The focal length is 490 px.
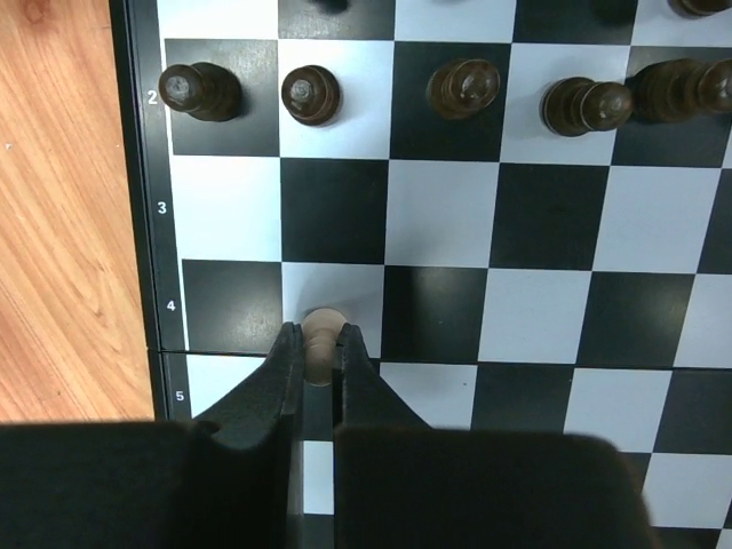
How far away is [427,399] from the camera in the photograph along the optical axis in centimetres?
16.5

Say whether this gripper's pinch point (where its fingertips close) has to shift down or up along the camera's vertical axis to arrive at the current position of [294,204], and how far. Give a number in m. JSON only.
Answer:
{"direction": "up", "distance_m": 0.039}

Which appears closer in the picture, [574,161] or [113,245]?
[574,161]

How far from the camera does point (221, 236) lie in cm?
14.8

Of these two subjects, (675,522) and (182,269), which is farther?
(675,522)

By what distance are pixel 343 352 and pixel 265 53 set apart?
0.084 meters

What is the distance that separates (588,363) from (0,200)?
203 millimetres

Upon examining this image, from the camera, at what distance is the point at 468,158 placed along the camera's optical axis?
141 millimetres

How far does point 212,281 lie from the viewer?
153 millimetres

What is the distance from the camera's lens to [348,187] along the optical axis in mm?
144

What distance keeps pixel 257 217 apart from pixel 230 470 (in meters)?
0.111

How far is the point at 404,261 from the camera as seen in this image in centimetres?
15.1

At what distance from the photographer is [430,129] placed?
13.9 cm

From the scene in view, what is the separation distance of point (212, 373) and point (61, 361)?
6.5 cm

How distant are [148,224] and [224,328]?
4.0cm

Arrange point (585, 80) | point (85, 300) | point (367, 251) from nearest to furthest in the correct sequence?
point (585, 80)
point (367, 251)
point (85, 300)

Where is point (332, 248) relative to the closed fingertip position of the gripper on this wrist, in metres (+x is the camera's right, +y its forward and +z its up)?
(0.002, 0.001, 0.026)

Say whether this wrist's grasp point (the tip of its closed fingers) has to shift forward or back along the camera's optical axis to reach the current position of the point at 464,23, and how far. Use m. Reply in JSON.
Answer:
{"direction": "back", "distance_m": 0.018}

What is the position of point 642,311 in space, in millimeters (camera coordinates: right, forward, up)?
(86, 156, -12)

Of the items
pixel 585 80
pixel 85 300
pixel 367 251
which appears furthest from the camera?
pixel 85 300

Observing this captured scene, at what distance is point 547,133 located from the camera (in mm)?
139

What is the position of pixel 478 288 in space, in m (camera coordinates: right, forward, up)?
(0.034, 0.153, -0.004)

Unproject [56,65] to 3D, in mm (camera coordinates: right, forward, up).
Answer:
(-97, 148, 65)

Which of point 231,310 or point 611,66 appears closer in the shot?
point 611,66

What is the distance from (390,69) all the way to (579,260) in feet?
0.260

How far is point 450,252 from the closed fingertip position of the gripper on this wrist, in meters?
0.045

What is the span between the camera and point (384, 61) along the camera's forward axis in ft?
0.438
